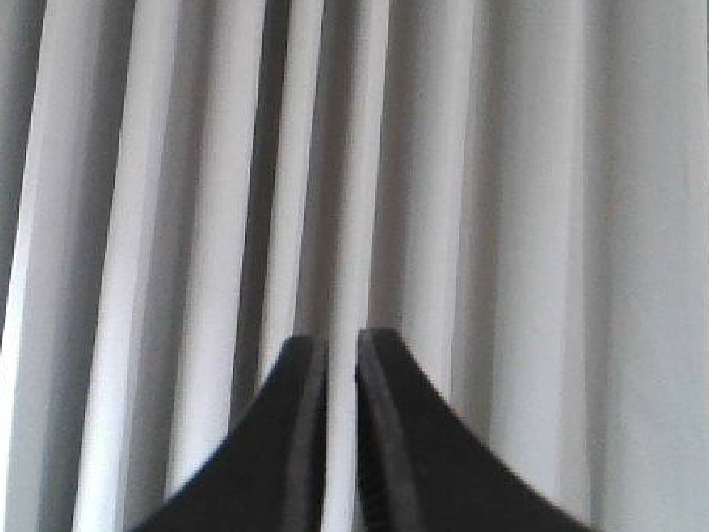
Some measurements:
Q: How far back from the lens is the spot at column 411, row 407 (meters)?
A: 0.092
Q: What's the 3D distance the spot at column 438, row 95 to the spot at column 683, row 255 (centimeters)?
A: 28.8
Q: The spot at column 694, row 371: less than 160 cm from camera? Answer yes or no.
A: Yes
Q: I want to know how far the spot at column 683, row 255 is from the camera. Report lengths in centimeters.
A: 75.6
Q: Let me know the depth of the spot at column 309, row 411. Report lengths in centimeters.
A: 9.5
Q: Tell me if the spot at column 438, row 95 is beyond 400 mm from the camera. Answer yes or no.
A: Yes
